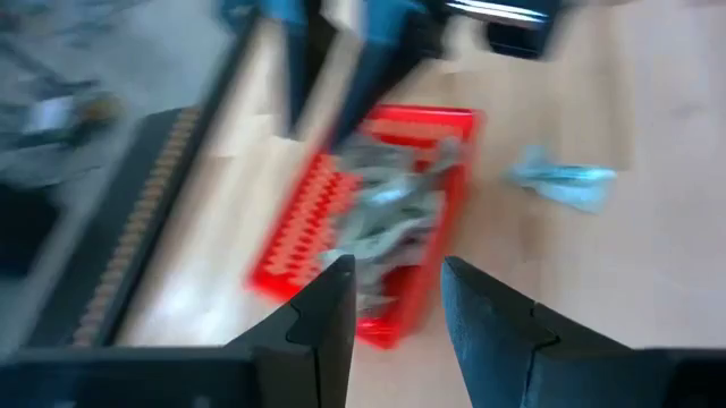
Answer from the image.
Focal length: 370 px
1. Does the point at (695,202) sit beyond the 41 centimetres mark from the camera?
No
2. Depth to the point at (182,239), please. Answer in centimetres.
~36.5 centimetres
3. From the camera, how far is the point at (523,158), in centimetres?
~26.0 centimetres
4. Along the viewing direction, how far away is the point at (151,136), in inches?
~83.9 inches
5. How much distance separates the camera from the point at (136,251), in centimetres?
~36.0 centimetres
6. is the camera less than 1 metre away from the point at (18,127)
No
